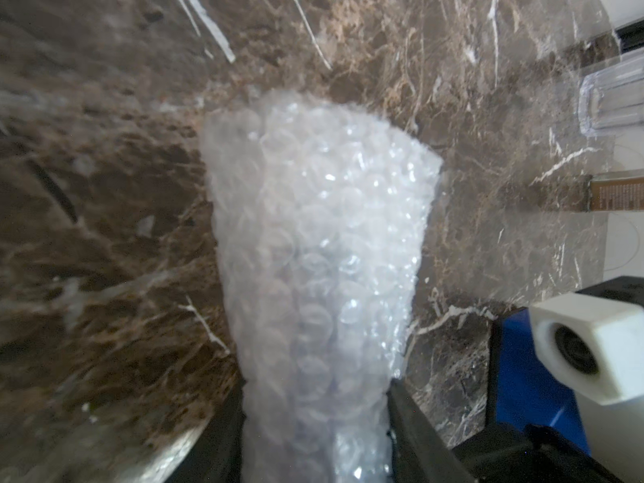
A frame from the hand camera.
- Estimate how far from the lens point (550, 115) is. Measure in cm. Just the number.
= 27.1
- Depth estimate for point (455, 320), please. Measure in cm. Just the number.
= 19.1
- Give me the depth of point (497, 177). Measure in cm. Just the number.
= 21.4
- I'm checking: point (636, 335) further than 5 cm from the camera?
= yes
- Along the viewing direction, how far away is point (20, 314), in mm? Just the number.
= 66
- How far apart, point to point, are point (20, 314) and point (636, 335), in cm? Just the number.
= 18.4
